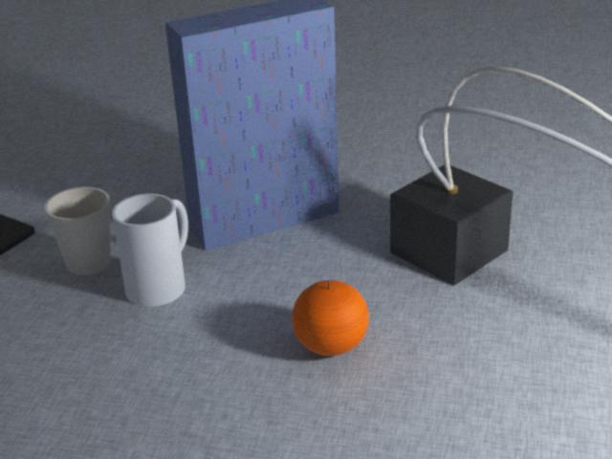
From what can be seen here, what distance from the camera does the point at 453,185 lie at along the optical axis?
115.1 cm

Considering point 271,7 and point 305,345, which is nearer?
point 305,345

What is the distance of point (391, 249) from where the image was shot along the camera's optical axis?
1193 mm

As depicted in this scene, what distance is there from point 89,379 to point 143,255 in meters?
0.151

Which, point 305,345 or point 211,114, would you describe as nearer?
point 305,345

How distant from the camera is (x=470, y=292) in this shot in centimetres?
112.6

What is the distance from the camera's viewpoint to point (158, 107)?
5.212 feet

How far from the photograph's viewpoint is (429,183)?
1.169 meters

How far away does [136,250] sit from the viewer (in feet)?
3.564

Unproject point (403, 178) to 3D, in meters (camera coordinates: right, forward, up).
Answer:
(0.135, 1.358, 0.071)

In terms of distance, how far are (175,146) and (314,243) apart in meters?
0.347

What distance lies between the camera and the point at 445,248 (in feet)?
3.678

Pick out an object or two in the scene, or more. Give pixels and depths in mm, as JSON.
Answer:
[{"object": "mug", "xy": [151, 248], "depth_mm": 1086}, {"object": "cup", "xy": [81, 232], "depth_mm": 1145}]

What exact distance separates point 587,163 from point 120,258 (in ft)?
2.198

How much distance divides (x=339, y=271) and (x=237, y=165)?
0.581 ft

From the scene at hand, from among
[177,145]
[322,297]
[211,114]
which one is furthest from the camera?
[177,145]

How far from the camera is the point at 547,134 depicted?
0.981m

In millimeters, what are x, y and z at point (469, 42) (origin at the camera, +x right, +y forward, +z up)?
(297, 1773, 339)
